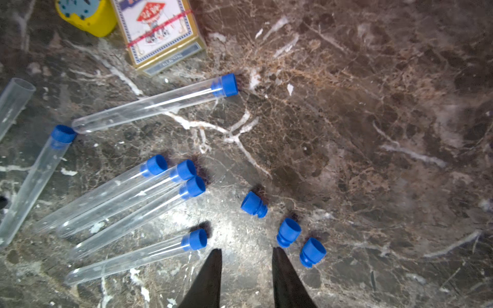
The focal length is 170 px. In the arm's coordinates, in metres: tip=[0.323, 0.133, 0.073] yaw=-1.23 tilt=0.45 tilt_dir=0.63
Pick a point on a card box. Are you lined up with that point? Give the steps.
Card box: pixel (157, 32)
Spot straight below the gripper: (254, 216)
Error right in the image ≈ -0.075 m
Error up in the image ≈ 0.141 m
Image right, in the arm's axes = (cos(yaw), sin(yaw)) = (cos(-1.23), sin(-1.23)) = (0.334, -0.942)
Image up, in the arm's axes = (-sin(yaw), cos(yaw)) = (0.942, 0.334)
Move = error right * image right + error up * image up = -0.075 * (0.334, -0.942) + 0.141 * (0.942, 0.334) = (0.108, 0.118) m
Goal = tip + move = (0.323, 0.133) + (0.108, 0.118) = (0.431, 0.251) m
Length of the move = sqrt(0.108^2 + 0.118^2) = 0.160 m
Lined up (within 0.02 m)? 0.160 >= 0.02, so no
